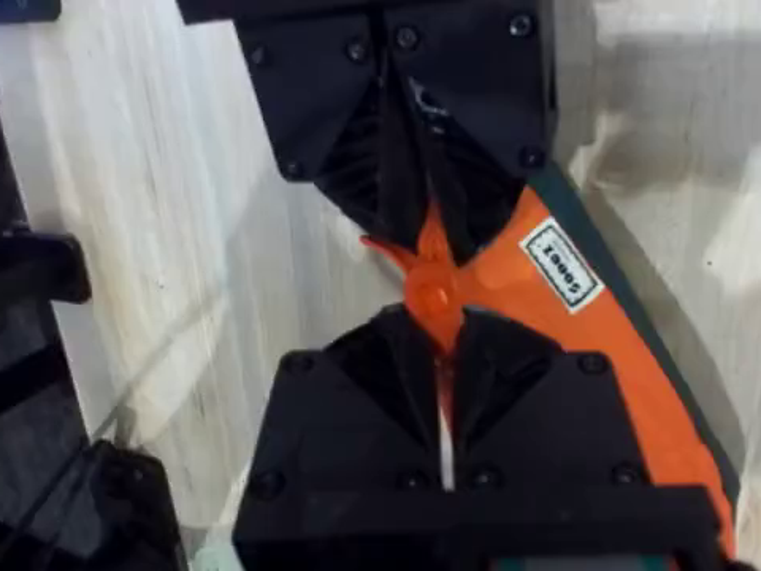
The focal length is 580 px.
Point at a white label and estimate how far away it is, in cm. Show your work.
Pixel: (549, 248)
Opposite edges: (534, 228), (590, 302)
Span in the image = √((590 - 534)² + (302 - 228)²) = 93 px
True span ≈ 3.7 cm
Distance from the camera = focal length · true span / span in the image = 580 · 3.7 / 93 = 23.1 cm
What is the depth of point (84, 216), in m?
0.366
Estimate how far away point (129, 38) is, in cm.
31.1
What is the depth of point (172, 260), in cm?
35.7
